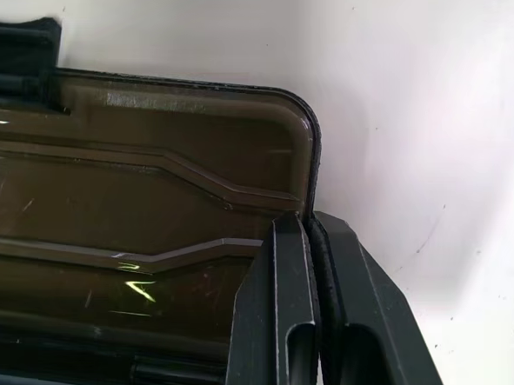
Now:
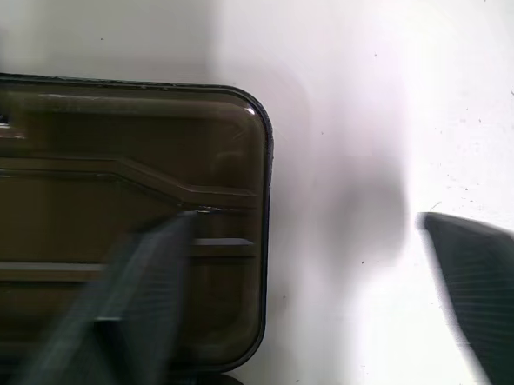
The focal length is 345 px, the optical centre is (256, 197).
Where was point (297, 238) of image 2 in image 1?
hidden
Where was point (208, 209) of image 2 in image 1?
moved
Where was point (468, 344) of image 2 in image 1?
on the gripper
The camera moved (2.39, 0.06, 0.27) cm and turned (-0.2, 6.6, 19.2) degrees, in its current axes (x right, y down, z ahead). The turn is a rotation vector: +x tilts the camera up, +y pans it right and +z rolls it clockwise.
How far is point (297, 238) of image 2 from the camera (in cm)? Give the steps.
Match in image 1: hidden, so can't triangulate
Depth by eye ~ 10.8 cm
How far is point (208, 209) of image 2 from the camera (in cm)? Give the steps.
Match in image 1: it moved, so can't triangulate
Depth by eye ~ 9.5 cm
